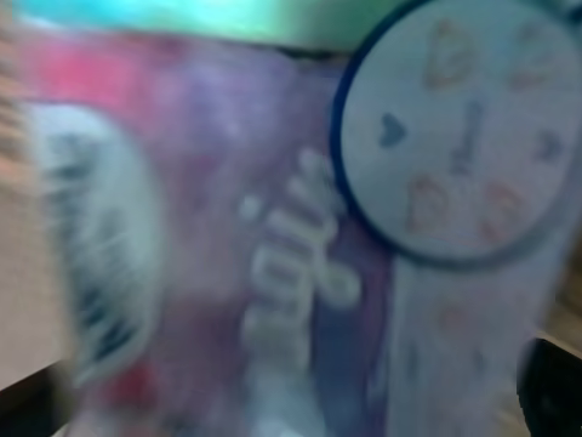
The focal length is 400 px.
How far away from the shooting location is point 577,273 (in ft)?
0.32

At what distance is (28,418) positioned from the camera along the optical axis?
0.222 ft

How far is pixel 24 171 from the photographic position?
0.12 m

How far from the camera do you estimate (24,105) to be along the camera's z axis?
0.367ft

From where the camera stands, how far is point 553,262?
99 mm

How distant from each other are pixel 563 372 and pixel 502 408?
0.171 feet

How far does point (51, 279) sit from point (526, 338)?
0.14m

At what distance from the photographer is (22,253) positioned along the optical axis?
12.8cm

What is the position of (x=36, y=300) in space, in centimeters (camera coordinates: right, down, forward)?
(-8.1, 2.6, 13.2)

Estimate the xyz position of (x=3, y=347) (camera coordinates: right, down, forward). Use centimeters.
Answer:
(-9.7, 4.4, 14.2)

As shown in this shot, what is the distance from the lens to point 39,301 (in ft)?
0.43

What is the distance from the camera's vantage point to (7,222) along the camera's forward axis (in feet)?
0.41

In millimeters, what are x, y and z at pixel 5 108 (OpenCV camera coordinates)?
(-77, -30, 113)

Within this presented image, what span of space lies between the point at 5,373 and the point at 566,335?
0.18 meters

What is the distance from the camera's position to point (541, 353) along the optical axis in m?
0.08
